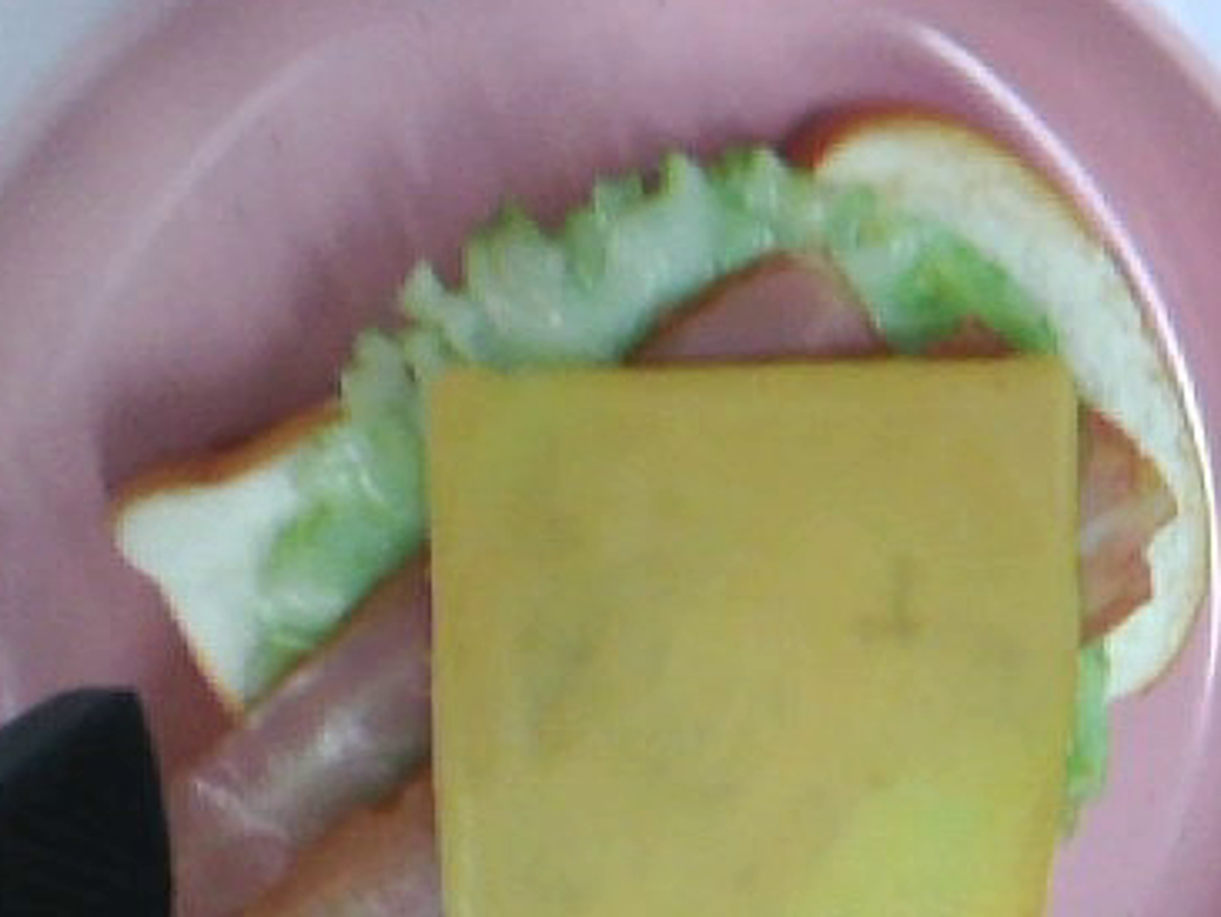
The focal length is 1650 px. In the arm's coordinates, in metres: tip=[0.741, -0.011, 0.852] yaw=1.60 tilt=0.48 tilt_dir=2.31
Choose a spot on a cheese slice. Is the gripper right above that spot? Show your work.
Cheese slice: pixel (754, 610)
Where the gripper would land: (563, 589)
Gap right in the image ≈ 0.024 m
Gap up in the image ≈ -0.005 m
Image right, in the arm's axes = (cos(yaw), sin(yaw)) = (cos(1.60), sin(1.60)) = (-0.029, 1.000)
Image up, in the arm's axes = (-sin(yaw), cos(yaw)) = (-1.000, -0.029)
Move = gap right × image right + gap up × image up = 0.024 × (-0.029, 1.000) + (-0.005) × (-1.000, -0.029) = (0.004, 0.024) m
Goal = tip + move = (0.741, -0.011) + (0.004, 0.024) = (0.745, 0.013) m
Length of the move = √(0.004² + 0.024²) = 0.024 m
Lined up (within 0.02 m)? 0.024 ≥ 0.02, so no
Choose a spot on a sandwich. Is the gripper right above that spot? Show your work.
Sandwich: pixel (881, 235)
Where the gripper would land: (563, 589)
Gap right in the image ≈ 0.044 m
Gap up in the image ≈ 0.043 m
Image right, in the arm's axes = (cos(yaw), sin(yaw)) = (cos(1.60), sin(1.60)) = (-0.029, 1.000)
Image up, in the arm's axes = (-sin(yaw), cos(yaw)) = (-1.000, -0.029)
Move = gap right × image right + gap up × image up = 0.044 × (-0.029, 1.000) + 0.043 × (-1.000, -0.029) = (-0.044, 0.043) m
Goal = tip + move = (0.741, -0.011) + (-0.044, 0.043) = (0.697, 0.032) m
Length of the move = √((-0.044)² + 0.043²) = 0.062 m
Lined up (within 0.02 m)? 0.062 ≥ 0.02, so no
